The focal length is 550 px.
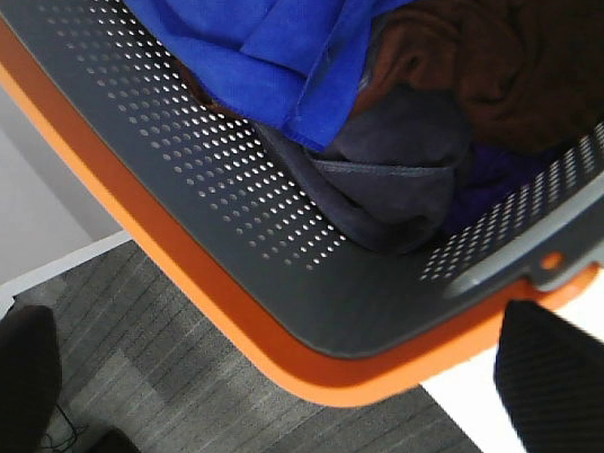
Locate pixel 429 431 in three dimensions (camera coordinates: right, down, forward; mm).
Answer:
(285, 456, 1294)

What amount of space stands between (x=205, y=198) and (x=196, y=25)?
12.2 centimetres

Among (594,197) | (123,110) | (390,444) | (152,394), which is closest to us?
(594,197)

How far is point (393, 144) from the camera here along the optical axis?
33.5cm

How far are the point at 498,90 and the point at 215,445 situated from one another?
156.8 cm

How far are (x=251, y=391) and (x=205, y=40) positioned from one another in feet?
4.248

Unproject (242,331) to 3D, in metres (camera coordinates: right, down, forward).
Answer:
(-0.028, 0.049, 0.263)

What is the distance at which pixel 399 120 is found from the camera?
1.100 ft

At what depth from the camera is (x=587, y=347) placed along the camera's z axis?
9.9cm

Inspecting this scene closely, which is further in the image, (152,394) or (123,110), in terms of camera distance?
(152,394)

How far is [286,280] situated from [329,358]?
5.4 centimetres

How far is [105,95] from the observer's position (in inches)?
12.53

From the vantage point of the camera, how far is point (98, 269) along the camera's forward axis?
5.457ft

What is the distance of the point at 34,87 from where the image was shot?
28.5 cm

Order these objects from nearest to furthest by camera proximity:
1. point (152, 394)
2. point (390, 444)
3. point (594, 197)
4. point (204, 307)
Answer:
1. point (594, 197)
2. point (204, 307)
3. point (390, 444)
4. point (152, 394)

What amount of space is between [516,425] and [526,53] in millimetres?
243

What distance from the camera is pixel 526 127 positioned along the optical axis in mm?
315

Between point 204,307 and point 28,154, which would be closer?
point 204,307

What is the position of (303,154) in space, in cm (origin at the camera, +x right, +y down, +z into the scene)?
(0.1, -4.7, 36.5)

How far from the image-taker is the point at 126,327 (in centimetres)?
168.1

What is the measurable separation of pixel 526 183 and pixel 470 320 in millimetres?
145

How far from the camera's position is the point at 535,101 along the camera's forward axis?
30.8 centimetres

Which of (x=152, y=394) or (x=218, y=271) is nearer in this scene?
(x=218, y=271)
